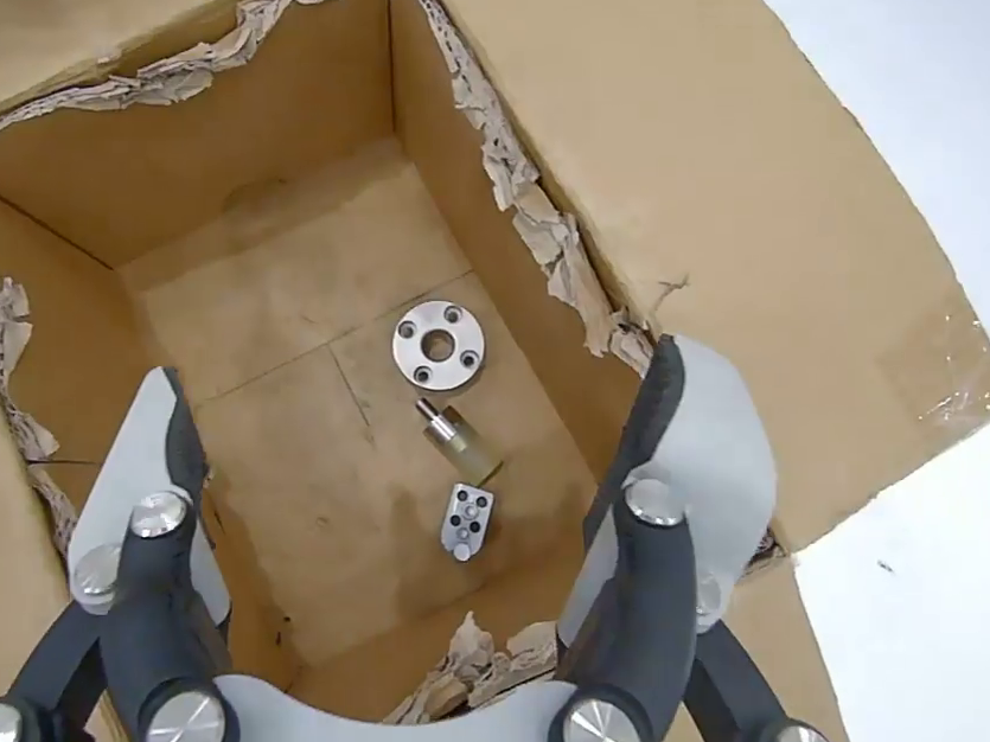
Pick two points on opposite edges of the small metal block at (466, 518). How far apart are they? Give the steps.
True size ≈ 4.2 cm
Edge pixels: (456, 560), (475, 488)
Size in the image = sqrt((475 - 456)^2 + (560 - 488)^2) = 74 px
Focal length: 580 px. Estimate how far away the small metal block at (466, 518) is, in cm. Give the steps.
Depth = focal length * true size / size in the image = 580 * 4.2 / 74 = 32.9 cm
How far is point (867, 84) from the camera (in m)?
1.114
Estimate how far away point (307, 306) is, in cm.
37.4
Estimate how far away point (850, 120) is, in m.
0.219
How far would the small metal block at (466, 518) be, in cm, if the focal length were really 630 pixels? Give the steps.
Depth = focal length * true size / size in the image = 630 * 4.2 / 74 = 35.8 cm
